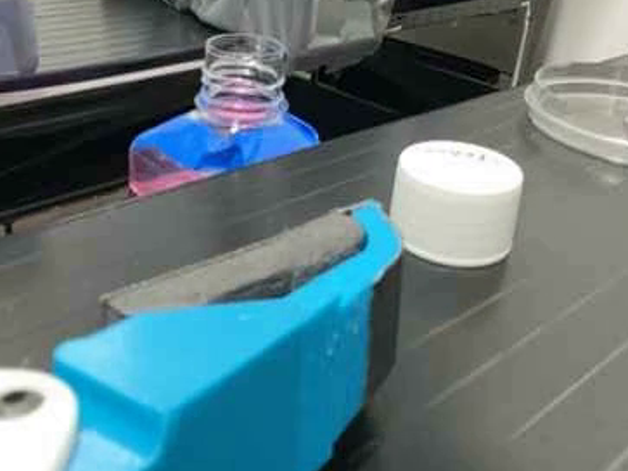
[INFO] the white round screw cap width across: 39 mm
